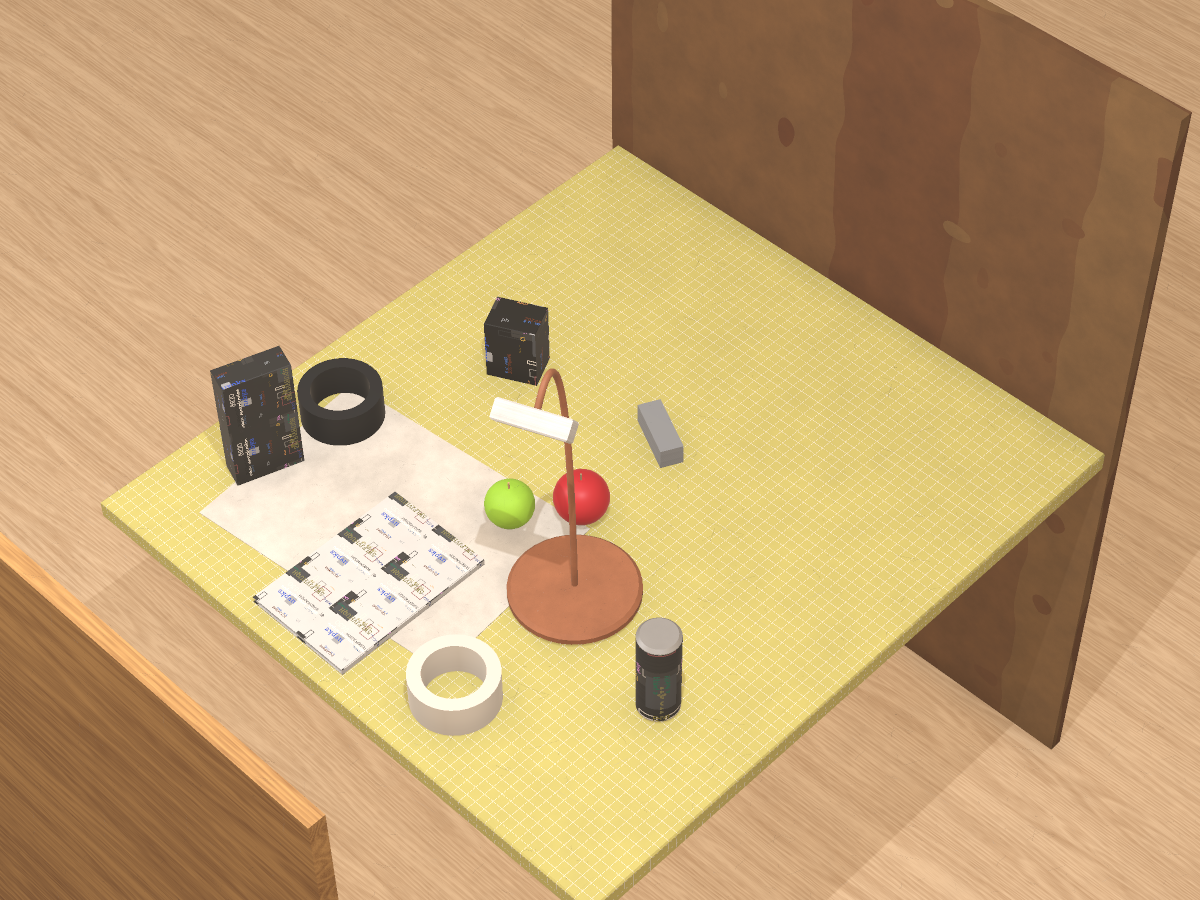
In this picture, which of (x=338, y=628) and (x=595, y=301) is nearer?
(x=338, y=628)

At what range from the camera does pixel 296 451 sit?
10.602 feet

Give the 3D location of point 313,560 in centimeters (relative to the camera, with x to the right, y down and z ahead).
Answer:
(-34.8, 13.4, 313.0)

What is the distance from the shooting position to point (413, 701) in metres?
2.96

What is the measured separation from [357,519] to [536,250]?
0.53 m

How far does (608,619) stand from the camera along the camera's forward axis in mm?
3054

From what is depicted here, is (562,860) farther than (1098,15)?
No

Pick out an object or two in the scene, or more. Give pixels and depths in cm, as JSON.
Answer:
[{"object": "block", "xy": [660, 433], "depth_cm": 323.9}]

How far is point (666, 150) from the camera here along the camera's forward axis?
357.2cm

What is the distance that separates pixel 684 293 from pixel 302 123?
4.627 ft

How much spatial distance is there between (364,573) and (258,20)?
78.94 inches

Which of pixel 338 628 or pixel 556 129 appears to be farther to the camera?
pixel 556 129

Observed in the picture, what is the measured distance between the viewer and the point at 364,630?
305.7cm

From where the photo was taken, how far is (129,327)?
169.26 inches

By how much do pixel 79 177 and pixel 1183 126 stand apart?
2.32 metres

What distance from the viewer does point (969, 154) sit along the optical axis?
122.76 inches

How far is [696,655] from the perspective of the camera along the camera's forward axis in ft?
9.98

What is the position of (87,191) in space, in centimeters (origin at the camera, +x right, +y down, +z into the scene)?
(-89.9, -45.3, 452.6)
